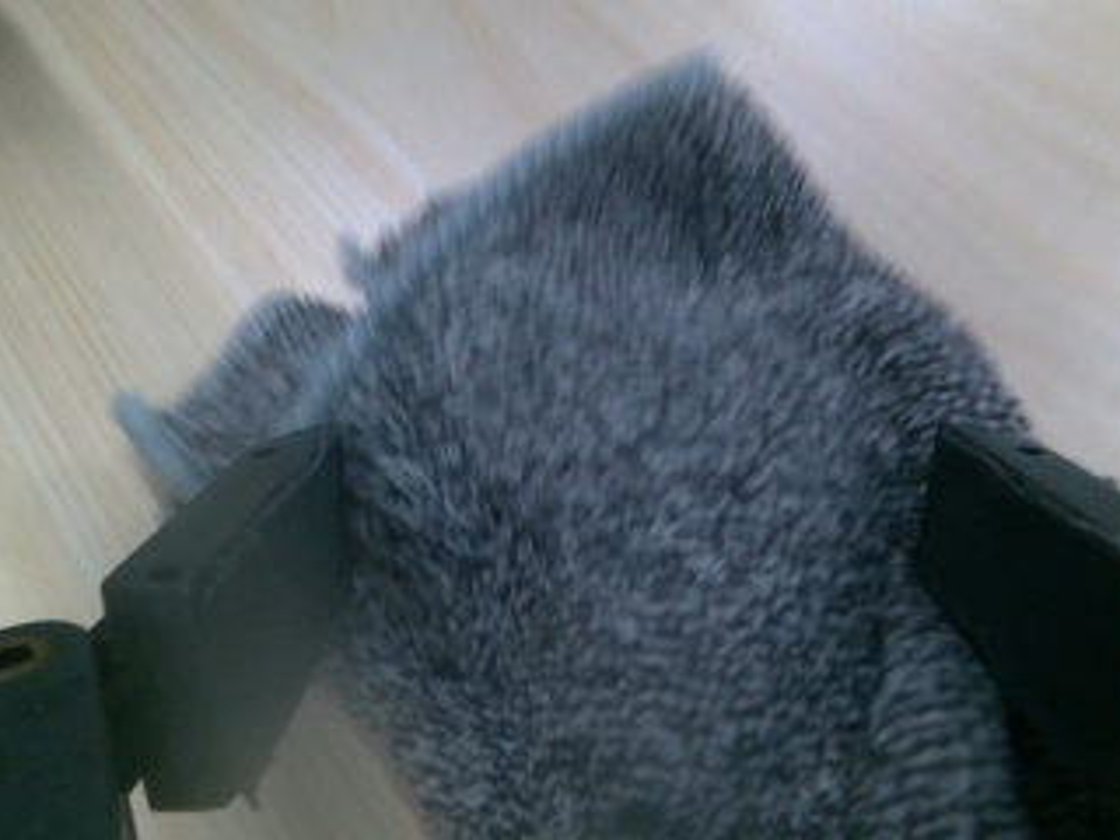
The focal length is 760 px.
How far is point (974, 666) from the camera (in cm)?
9.1
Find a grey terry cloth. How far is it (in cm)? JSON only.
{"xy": [635, 383], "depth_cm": 12.6}
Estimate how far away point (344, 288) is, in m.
0.147
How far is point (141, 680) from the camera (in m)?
0.060
